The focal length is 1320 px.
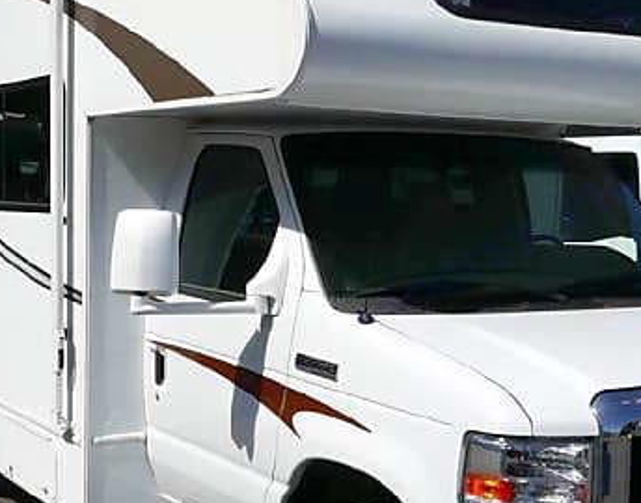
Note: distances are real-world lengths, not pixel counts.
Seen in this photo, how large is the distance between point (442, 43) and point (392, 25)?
207mm

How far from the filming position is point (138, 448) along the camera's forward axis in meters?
5.63

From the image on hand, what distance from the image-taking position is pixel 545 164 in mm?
5488

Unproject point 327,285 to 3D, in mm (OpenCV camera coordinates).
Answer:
(23, 121, 4630)

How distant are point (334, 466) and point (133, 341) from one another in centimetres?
144

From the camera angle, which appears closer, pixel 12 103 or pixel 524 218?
pixel 524 218

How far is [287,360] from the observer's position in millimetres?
4672

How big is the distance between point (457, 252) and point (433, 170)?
1.21 feet

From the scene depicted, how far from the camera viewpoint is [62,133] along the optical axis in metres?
5.66

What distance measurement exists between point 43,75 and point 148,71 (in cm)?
94

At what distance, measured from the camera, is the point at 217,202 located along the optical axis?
5.31m

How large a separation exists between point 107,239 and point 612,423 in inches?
100

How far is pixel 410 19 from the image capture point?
4.28 meters

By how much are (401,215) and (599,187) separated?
110 centimetres

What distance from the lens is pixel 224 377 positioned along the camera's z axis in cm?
504

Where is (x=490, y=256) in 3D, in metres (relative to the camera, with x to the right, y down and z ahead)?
(0.65, 0.02, 4.98)

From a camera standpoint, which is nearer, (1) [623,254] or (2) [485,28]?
(2) [485,28]

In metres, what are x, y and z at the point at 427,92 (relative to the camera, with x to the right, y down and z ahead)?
(0.35, -0.53, 4.38)

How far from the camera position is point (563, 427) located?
376cm

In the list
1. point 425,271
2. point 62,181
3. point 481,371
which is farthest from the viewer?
point 62,181

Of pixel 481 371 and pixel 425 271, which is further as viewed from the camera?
pixel 425 271

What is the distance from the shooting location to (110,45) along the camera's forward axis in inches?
210

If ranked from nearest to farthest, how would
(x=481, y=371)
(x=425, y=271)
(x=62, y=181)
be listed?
(x=481, y=371)
(x=425, y=271)
(x=62, y=181)
